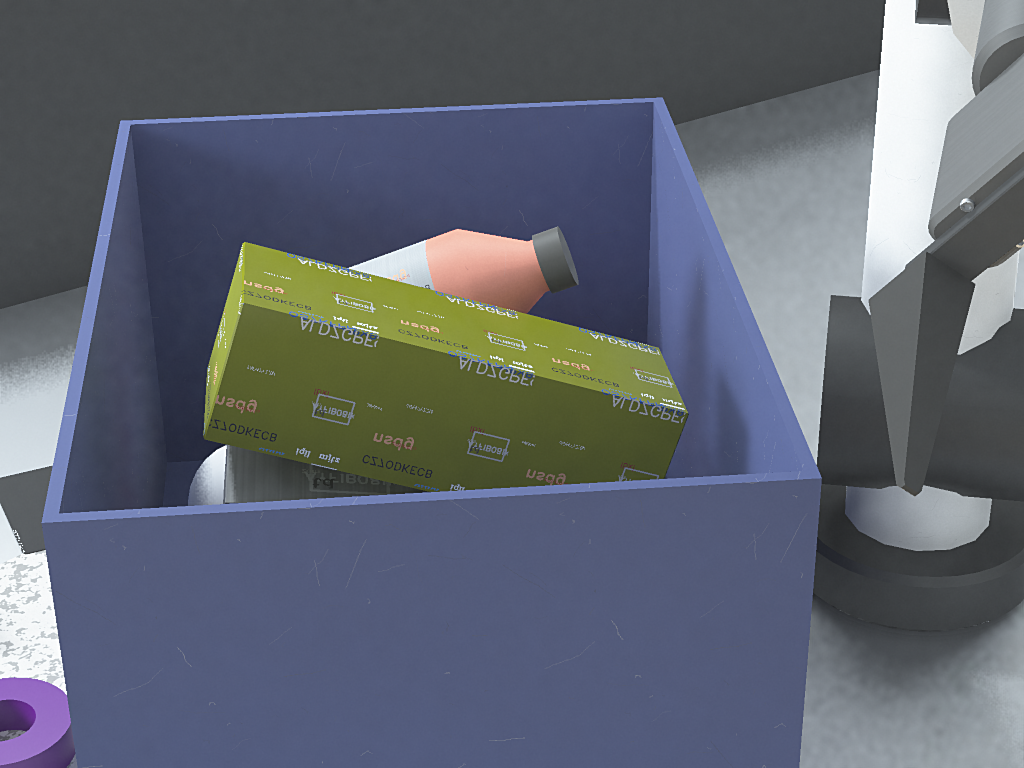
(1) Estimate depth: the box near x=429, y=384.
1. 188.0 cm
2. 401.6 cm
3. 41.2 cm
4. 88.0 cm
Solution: 4
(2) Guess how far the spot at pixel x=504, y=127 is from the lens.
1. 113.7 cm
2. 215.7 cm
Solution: 1
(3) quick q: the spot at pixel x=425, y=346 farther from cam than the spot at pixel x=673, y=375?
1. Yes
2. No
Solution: 2
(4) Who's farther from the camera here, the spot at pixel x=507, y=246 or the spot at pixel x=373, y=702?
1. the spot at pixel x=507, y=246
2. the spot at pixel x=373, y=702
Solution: 1
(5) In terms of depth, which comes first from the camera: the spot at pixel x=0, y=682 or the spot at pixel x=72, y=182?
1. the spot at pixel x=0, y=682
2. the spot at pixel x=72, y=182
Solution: 1
